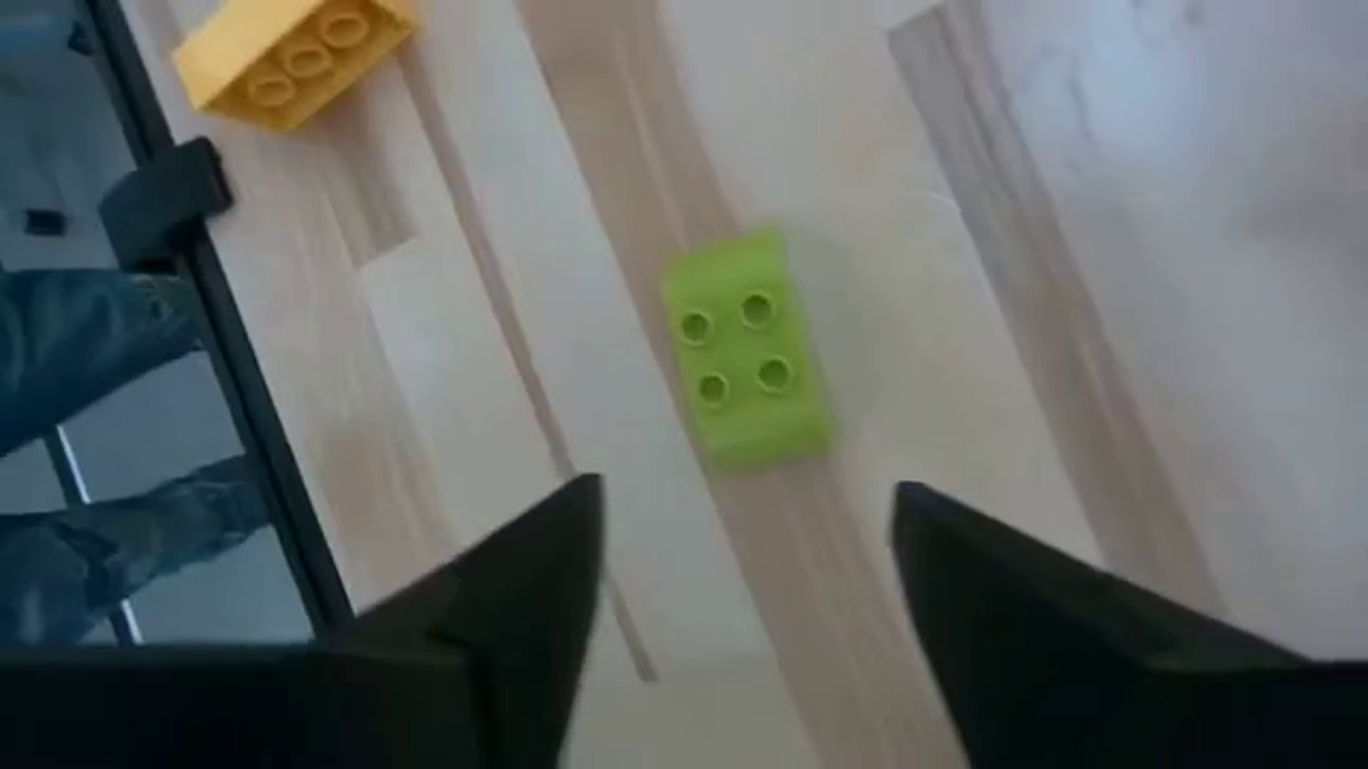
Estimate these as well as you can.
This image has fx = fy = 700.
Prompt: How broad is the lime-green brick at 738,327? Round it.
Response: Around 3 cm.

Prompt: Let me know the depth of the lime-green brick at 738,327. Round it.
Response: Around 17 cm.

